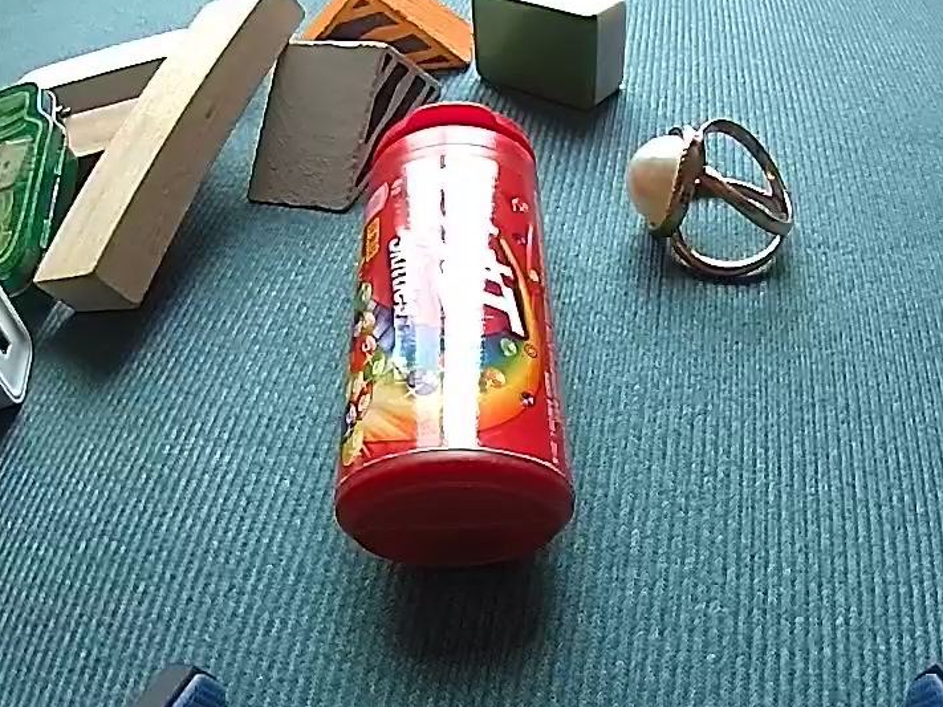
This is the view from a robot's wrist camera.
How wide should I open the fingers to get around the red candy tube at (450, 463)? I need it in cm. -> The red candy tube at (450, 463): about 3.1 centimetres.
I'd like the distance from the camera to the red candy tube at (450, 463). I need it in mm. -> About 108 millimetres from the camera.
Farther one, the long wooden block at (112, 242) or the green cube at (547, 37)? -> I'd go with the green cube.
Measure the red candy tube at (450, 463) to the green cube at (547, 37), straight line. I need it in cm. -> Approximately 14.3 centimetres.
